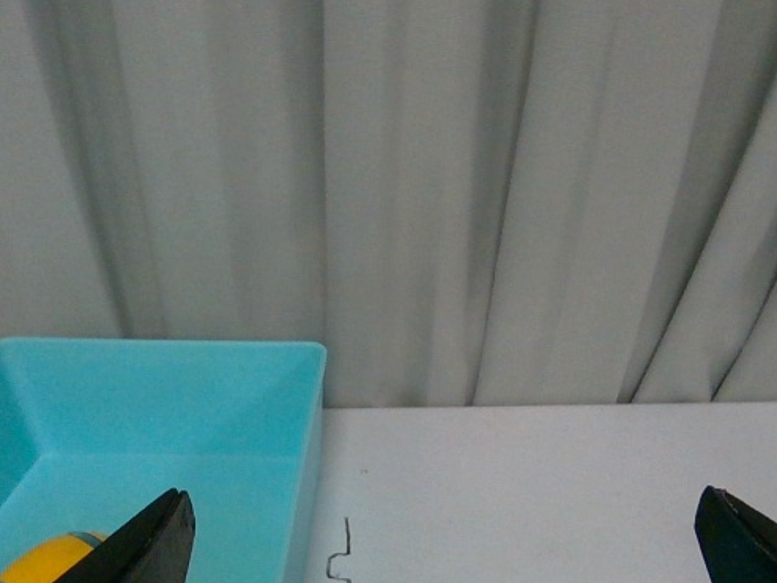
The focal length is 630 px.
Give the lateral move that would center the gripper on the toy at pixel x=48, y=561. I need it in m.
Answer: Left by 0.194m.
Approach-axis distance from fingertips to the toy at pixel x=48, y=561, please. I need it in m.
Answer: 0.171m.
